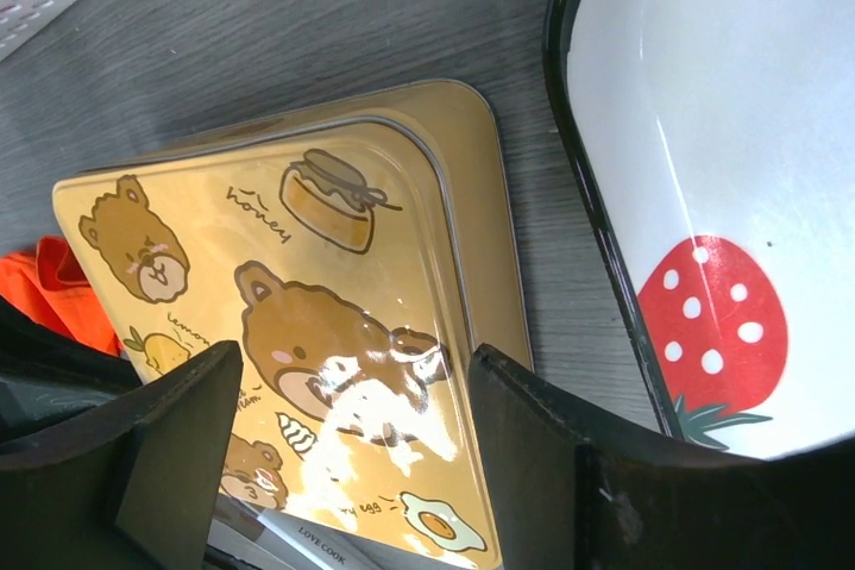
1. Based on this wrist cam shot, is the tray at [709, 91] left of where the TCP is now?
No
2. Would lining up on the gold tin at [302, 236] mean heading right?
No
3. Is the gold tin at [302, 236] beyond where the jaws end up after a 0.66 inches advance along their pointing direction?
Yes
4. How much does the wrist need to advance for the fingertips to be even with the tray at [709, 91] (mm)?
48
